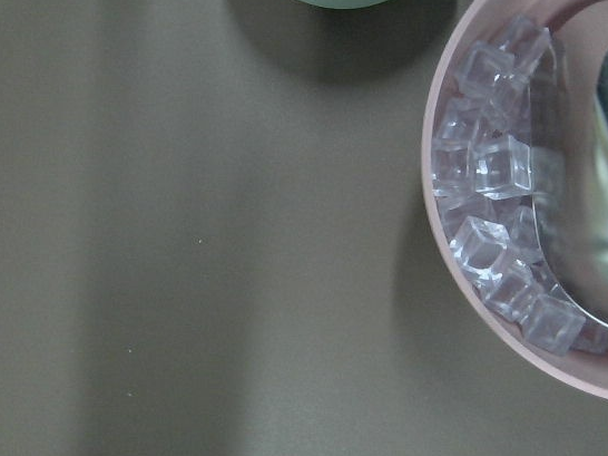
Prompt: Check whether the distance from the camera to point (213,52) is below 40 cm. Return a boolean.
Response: true

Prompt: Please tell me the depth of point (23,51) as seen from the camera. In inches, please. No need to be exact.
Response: 12 in or so.

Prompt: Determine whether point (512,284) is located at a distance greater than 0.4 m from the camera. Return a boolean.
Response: false

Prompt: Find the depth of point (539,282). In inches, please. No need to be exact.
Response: Estimated at 9 in.

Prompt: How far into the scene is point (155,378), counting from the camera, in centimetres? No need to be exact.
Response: Its depth is about 30 cm.

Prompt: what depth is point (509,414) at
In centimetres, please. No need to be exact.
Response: Point (509,414) sits about 29 cm away.

